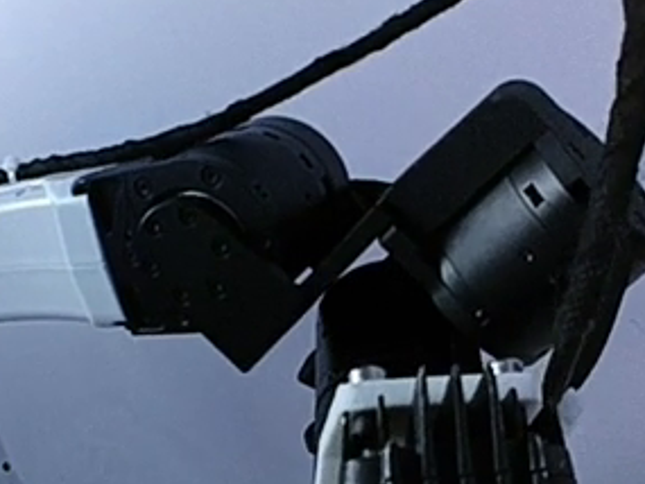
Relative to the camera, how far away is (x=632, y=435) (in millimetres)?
600

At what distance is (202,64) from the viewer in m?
0.567

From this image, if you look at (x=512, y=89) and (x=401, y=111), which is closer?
(x=512, y=89)

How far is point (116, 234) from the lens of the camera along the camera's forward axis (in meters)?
0.241

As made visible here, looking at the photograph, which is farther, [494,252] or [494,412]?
[494,252]

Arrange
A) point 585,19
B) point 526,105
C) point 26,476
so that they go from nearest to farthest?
point 526,105 < point 585,19 < point 26,476

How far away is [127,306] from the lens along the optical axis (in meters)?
0.251

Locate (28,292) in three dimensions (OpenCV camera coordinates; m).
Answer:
(-0.111, 0.018, 0.276)

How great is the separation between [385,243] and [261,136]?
0.063 meters

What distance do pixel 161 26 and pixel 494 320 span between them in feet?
1.421

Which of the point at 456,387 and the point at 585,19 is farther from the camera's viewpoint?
the point at 585,19

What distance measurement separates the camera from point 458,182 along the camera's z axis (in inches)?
8.38

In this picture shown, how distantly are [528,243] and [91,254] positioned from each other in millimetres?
141

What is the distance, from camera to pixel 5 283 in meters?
0.280

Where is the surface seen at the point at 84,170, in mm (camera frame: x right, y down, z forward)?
(-86, -27, 272)

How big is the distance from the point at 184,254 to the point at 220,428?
42.6 centimetres

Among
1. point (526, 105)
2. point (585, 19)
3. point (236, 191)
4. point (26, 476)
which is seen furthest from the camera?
point (26, 476)

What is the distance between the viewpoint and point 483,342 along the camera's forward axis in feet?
0.699

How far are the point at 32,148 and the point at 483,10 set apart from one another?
36.4 cm

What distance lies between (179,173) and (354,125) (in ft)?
1.159

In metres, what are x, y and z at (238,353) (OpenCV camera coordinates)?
(-0.026, 0.034, 0.234)

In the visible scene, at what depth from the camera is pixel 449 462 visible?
4.04 inches

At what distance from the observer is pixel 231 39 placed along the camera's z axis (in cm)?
56.2
